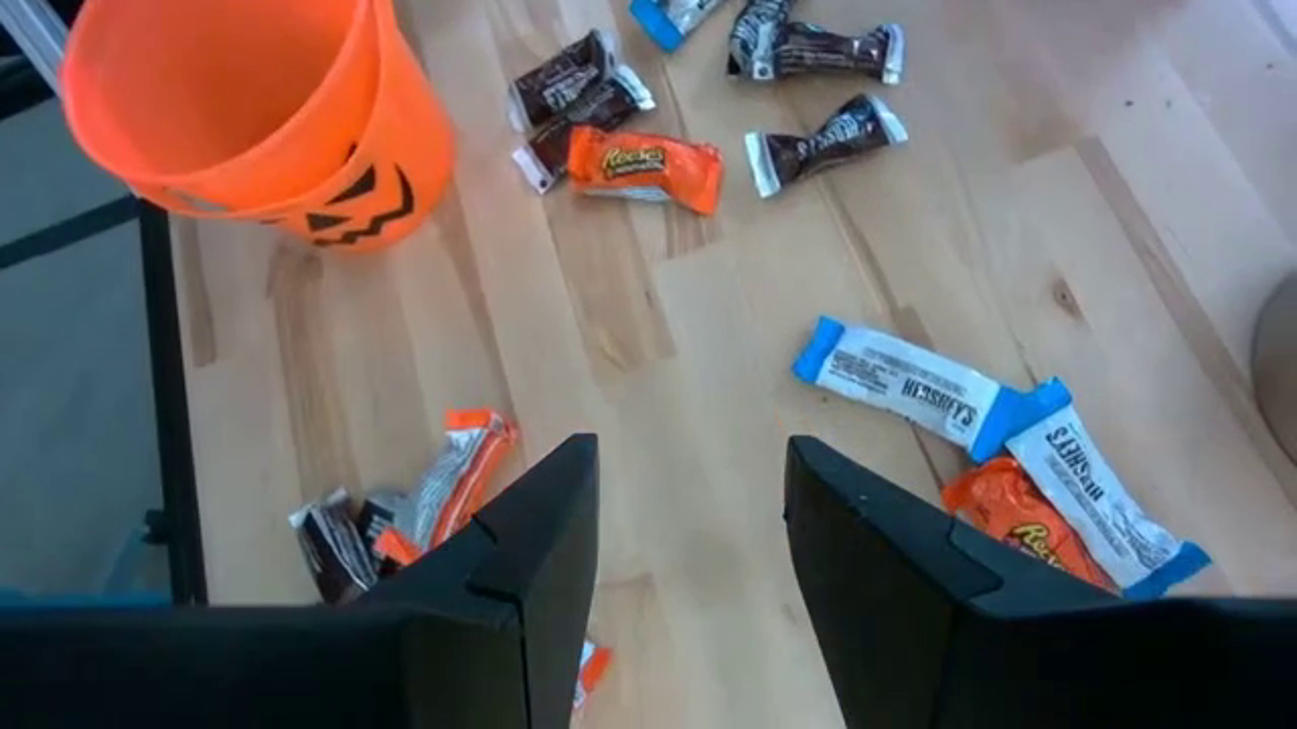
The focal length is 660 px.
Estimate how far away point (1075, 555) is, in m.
0.254
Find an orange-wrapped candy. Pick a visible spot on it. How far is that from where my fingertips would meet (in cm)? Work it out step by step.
Where the fingertips would meet: at (708, 472), depth: about 10.9 cm
Orange-wrapped candy: at (633, 165), depth: about 32.9 cm
Forward = object depth - fingertip depth = 32.9 - 10.9 = 22.0 cm
Right of the fingertips: about -1.6 cm
Down from the fingertips: about -11.6 cm
Straight-line distance = sqrt(forward^2 + right^2 + down^2) = sqrt(22.0^2 + (-1.6)^2 + (-11.6)^2) = 24.9 cm
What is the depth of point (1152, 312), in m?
0.282
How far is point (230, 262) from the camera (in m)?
0.392
